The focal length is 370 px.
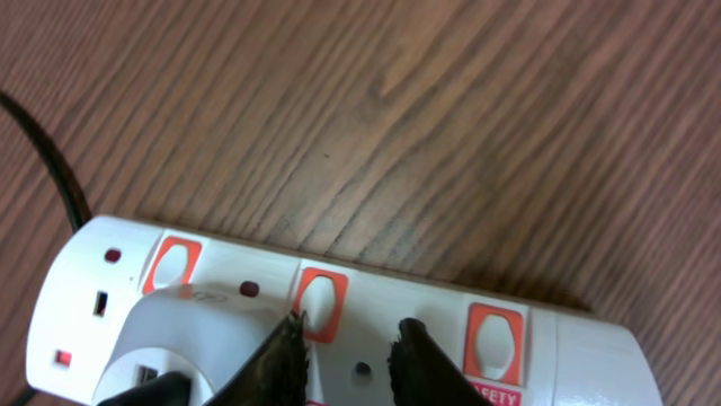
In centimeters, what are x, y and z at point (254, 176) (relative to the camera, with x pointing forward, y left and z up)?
(15.5, 4.4, 1.1)

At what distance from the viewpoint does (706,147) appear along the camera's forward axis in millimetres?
126

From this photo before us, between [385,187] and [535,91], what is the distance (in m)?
0.07

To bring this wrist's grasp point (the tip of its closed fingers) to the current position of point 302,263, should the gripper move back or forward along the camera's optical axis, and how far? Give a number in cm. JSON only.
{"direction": "forward", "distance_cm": 3.2}

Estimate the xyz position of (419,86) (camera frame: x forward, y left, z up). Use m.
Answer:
(0.146, -0.025, 0.046)

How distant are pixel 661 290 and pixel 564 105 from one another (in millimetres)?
73

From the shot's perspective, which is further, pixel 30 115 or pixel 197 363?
pixel 30 115

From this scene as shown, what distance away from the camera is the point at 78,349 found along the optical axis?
0.13 metres

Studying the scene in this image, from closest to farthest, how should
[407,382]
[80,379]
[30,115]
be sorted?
[407,382] < [80,379] < [30,115]

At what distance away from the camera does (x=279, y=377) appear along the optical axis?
0.07 meters

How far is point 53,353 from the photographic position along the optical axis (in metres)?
0.14

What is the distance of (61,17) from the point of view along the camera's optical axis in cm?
18.2

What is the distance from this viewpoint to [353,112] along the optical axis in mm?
150

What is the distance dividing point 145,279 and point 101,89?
104 millimetres

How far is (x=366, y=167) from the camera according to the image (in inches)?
5.77

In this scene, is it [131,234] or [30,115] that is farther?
[30,115]

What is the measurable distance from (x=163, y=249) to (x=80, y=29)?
5.13 inches

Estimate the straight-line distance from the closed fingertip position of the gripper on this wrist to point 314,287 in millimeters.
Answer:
31

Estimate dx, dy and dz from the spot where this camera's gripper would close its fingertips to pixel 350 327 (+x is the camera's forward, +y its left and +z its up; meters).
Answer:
(0.021, 0.002, -0.005)

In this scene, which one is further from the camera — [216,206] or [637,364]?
[216,206]

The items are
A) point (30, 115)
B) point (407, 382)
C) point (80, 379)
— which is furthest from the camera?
point (30, 115)

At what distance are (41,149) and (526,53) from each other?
22.0 cm

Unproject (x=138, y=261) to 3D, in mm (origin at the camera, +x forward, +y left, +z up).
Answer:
(133, 80, -22)

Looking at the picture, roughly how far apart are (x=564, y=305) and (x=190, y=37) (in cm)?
19.3

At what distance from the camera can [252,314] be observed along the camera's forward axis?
0.10 metres

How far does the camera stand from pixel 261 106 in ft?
0.52

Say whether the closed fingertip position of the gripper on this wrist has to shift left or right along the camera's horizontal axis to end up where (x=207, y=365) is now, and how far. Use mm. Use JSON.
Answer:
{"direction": "left", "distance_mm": 35}
